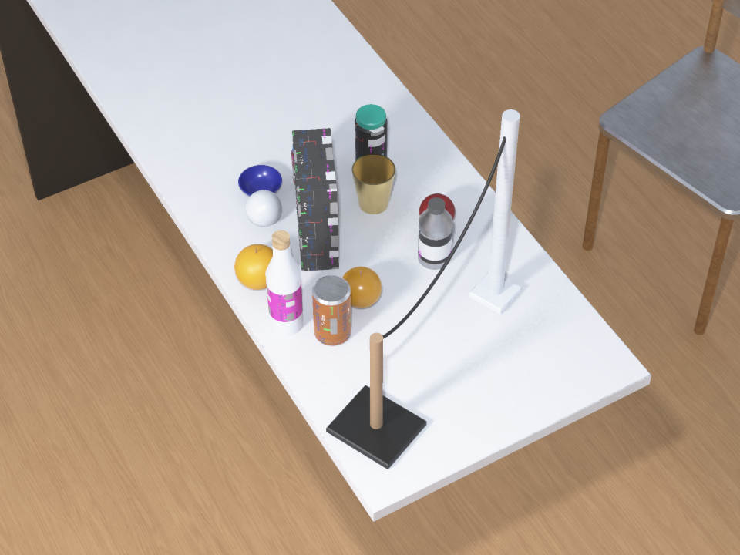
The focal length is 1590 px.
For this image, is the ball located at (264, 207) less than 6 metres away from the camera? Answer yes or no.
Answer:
Yes.
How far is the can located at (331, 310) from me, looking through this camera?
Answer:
2.72 metres.
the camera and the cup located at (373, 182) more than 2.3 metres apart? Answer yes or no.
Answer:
Yes.
